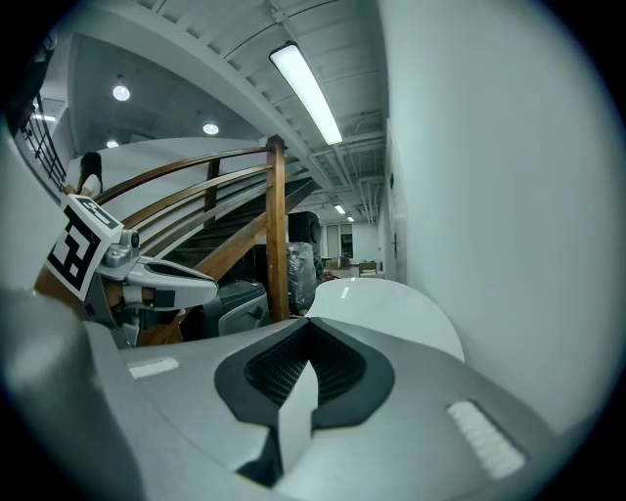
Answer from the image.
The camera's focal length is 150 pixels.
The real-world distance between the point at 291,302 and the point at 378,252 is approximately 315 cm.
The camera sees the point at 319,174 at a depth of 244 cm.
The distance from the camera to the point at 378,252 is 407 cm.
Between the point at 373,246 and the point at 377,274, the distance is 87 cm.
